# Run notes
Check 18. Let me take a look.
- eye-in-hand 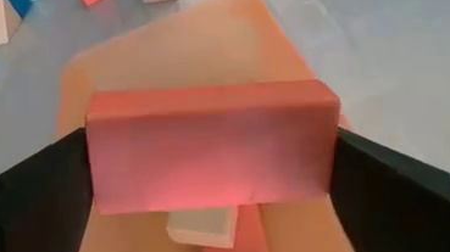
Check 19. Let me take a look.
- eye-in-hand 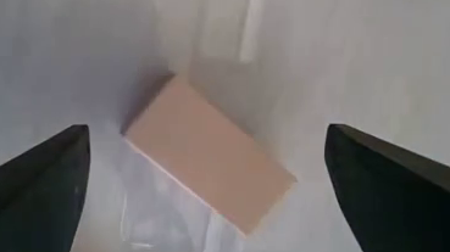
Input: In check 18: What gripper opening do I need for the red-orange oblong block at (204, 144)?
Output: 1.2 in
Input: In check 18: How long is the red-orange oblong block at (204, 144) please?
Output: 2.3 in
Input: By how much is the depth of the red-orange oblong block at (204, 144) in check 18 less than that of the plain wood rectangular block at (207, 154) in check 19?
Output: 1.9 in
